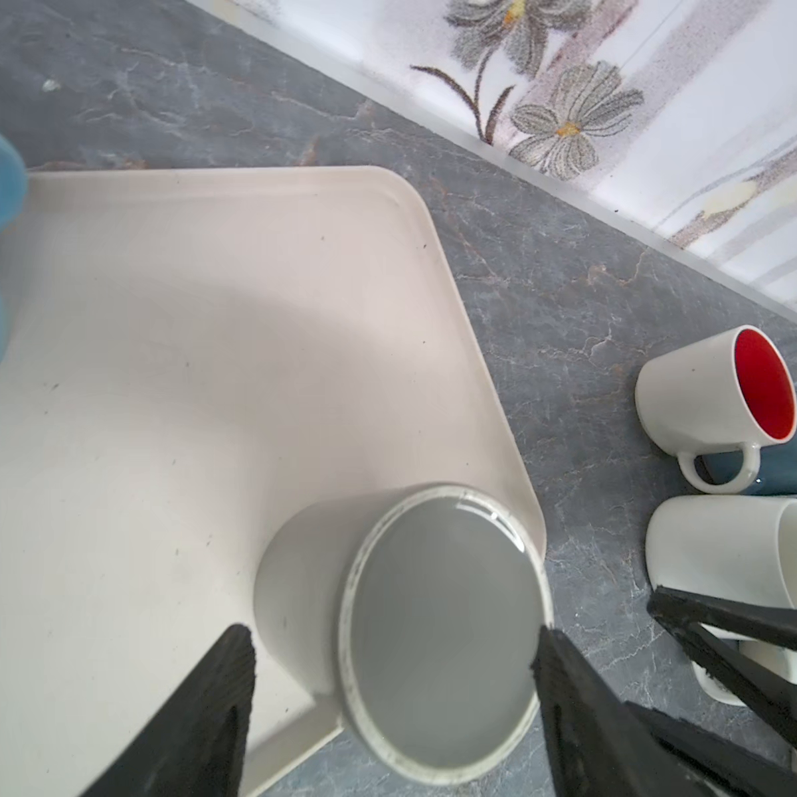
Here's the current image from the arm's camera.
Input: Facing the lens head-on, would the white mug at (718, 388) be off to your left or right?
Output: left
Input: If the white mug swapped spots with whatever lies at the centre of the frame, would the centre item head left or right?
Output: right
